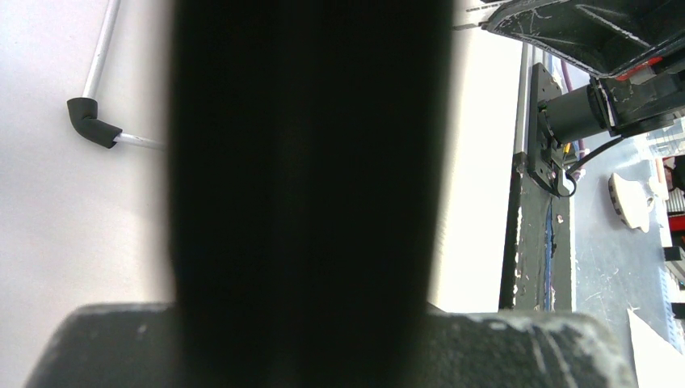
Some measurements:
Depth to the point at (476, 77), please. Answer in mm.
390 millimeters.

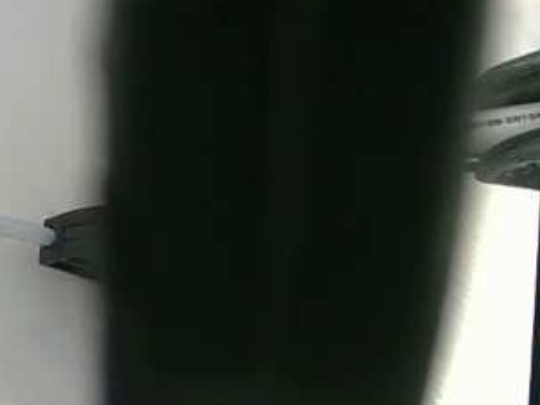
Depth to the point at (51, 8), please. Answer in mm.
250 millimeters.

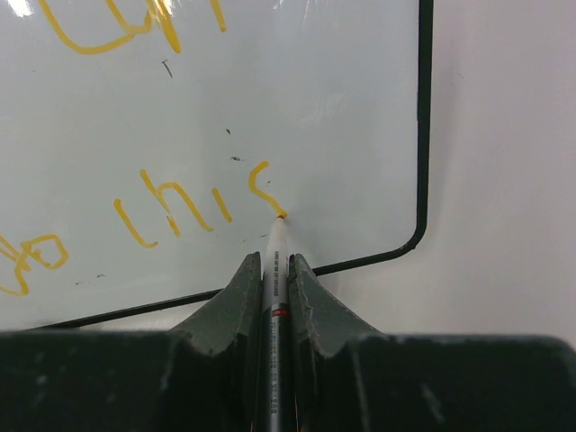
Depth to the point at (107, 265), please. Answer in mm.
216 millimeters.

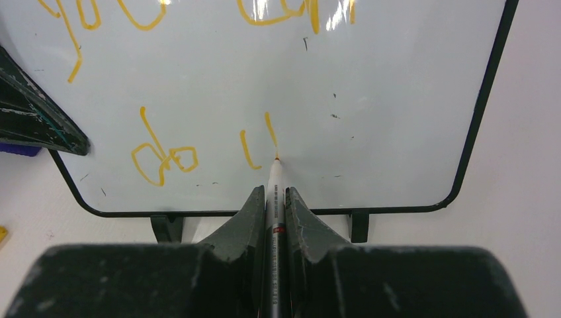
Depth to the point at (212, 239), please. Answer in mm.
82 millimeters.

